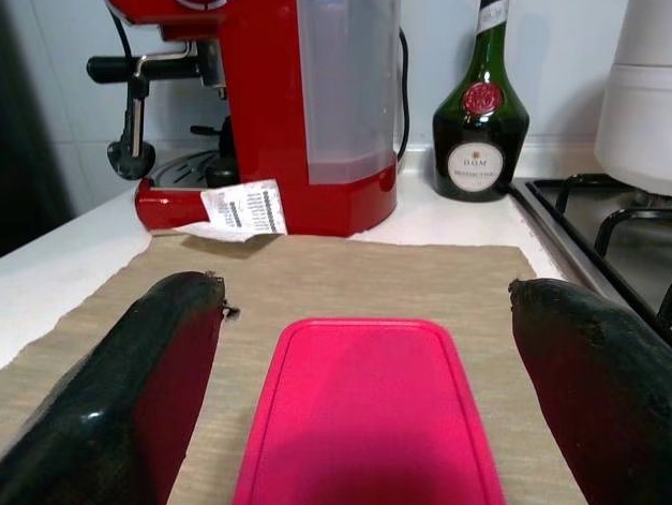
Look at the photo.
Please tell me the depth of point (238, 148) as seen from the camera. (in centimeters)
Looks like 38.1 cm.
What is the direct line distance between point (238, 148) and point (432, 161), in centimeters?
Somewhere around 27.7 cm.
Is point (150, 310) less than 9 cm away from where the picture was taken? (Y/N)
Y
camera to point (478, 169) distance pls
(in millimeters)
453 mm from the camera.
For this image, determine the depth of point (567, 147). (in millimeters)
Maybe 533 mm.
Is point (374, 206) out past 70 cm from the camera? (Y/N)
N
